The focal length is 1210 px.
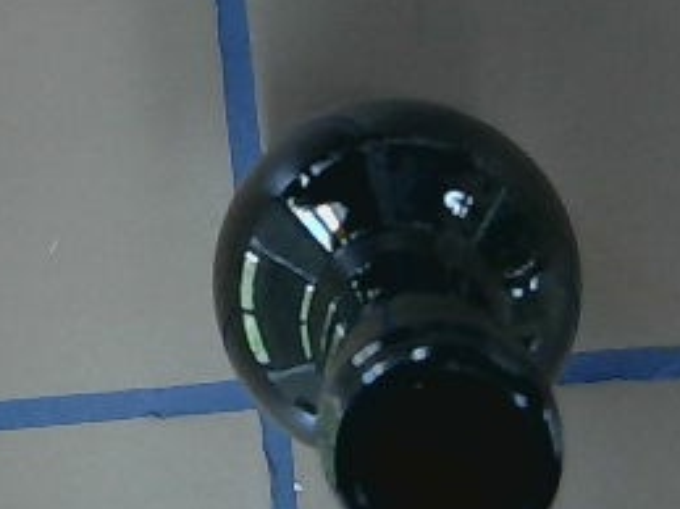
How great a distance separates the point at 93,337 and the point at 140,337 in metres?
0.015

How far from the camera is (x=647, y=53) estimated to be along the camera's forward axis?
0.380 m

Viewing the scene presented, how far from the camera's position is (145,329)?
39.5 cm

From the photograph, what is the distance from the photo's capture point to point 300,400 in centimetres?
23.9

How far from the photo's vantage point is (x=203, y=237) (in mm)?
390

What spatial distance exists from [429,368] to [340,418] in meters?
0.012

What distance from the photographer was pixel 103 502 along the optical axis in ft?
1.328

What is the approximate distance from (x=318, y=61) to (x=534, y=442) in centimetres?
25.2

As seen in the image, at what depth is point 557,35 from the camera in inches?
14.91

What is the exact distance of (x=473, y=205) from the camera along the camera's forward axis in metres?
0.226

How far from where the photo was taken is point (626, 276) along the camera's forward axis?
392 millimetres

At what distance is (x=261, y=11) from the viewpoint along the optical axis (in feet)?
1.238

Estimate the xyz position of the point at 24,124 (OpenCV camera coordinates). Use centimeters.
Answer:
(-10.1, -4.2, 38.3)

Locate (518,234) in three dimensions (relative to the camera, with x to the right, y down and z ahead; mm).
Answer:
(33, -4, 229)

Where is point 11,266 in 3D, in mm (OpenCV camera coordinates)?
(-106, 4, 392)

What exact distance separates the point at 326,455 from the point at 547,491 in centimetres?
2.6

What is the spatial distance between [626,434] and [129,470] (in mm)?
161
